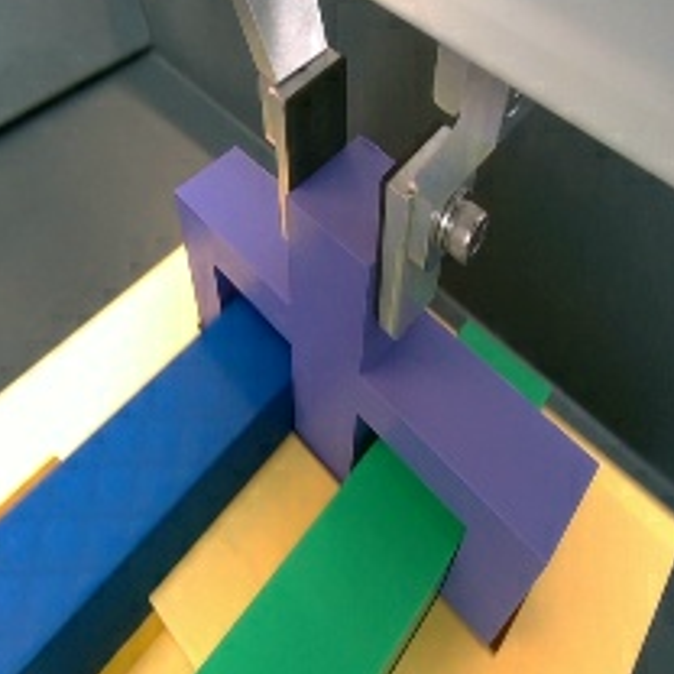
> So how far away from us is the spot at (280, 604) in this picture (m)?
0.143
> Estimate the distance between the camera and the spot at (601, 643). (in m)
0.167
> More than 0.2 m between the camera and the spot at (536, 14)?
no
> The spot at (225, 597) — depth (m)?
0.169
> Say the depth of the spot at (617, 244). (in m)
0.247
